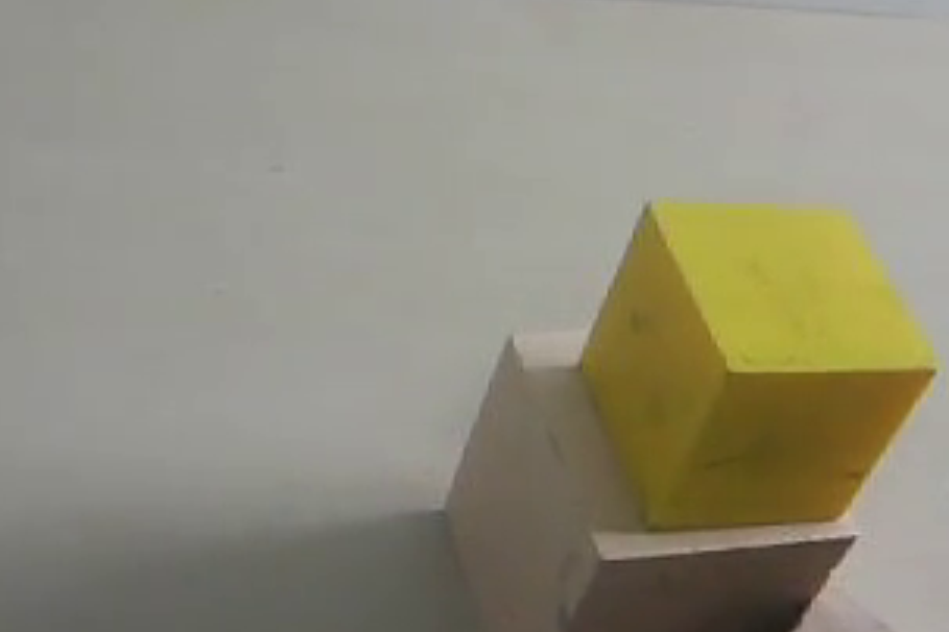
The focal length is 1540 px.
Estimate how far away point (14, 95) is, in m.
0.535
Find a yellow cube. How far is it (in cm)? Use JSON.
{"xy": [756, 364], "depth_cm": 35.2}
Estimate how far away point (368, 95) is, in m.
0.603
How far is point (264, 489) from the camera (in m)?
0.457
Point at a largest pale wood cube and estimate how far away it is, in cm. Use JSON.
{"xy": [609, 621], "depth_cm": 40.0}
